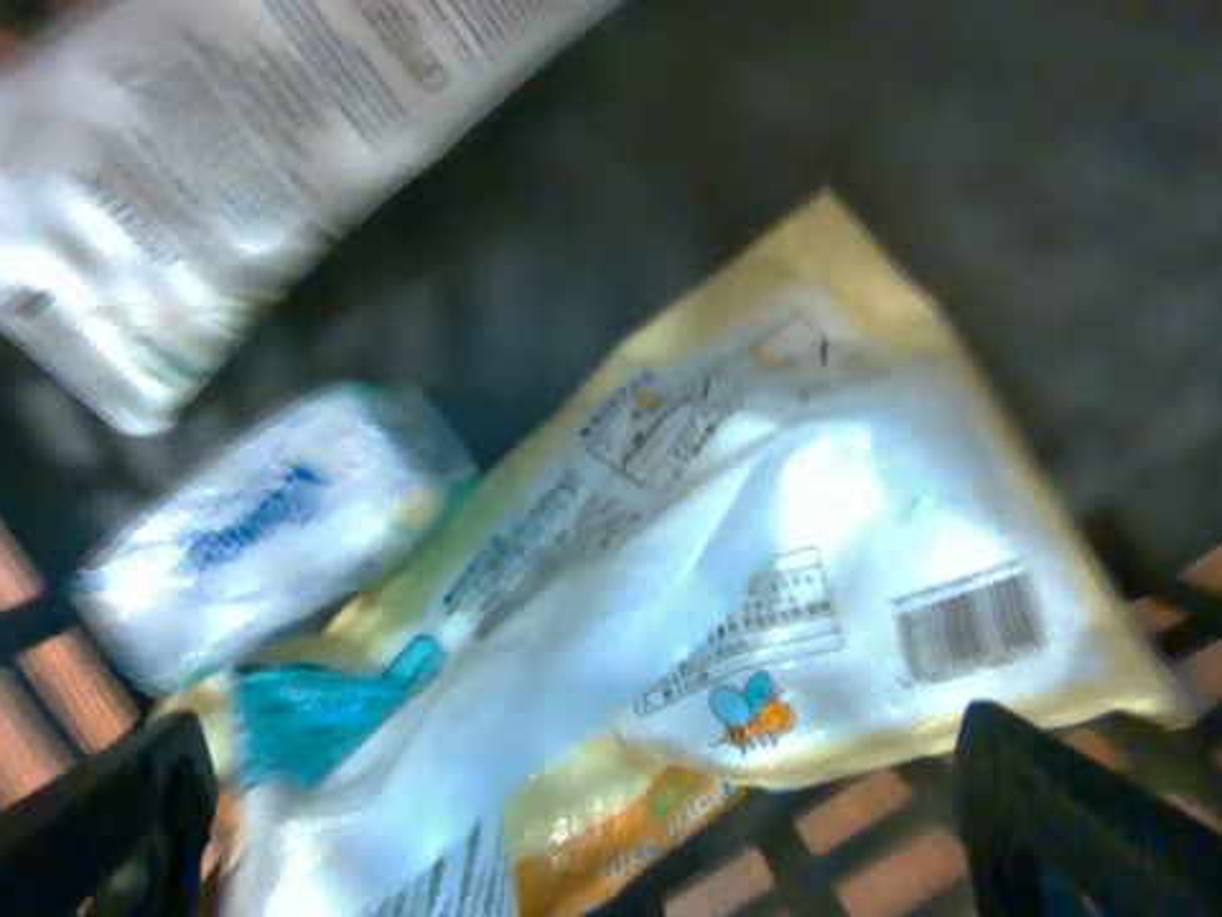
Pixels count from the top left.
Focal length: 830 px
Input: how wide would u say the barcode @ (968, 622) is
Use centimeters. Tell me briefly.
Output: Somewhere near 1.7 cm.
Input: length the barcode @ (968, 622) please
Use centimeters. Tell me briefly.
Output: I'd say 2.8 cm.
